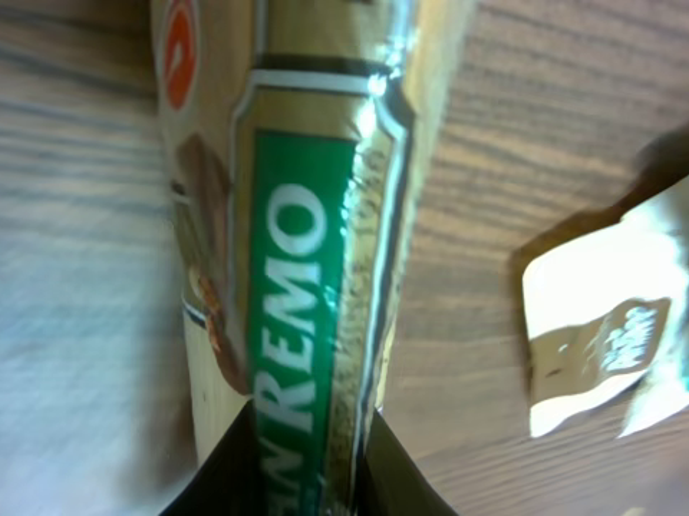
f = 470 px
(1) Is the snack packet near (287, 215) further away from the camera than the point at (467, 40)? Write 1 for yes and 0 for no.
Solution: 0
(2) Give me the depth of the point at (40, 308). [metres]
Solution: 0.12 m
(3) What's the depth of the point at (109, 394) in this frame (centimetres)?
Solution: 15 cm
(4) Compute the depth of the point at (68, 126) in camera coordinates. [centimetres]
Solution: 11 cm
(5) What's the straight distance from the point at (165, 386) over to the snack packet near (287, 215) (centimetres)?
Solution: 12 cm
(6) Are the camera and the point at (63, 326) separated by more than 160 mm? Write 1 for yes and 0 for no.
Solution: 0
